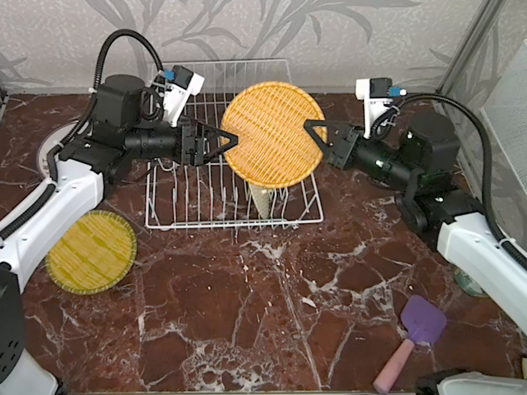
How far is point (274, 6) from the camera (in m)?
1.091
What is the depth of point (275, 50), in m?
1.192
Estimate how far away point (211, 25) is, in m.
1.126
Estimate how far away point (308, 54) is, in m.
1.197
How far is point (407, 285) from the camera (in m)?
0.909
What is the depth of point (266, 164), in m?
0.800
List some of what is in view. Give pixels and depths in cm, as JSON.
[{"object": "purple pink spatula", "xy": [421, 321], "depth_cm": 85.6}]
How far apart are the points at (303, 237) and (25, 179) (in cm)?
62.7
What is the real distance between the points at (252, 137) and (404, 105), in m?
0.245
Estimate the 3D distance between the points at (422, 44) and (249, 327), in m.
0.805
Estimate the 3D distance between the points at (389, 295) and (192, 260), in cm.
38.2
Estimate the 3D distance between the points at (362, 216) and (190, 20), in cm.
59.1
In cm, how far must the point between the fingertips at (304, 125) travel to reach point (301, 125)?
0.6
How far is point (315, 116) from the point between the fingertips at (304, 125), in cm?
2.2
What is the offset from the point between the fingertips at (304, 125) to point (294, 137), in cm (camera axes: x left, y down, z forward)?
1.6, 2.1, 0.8
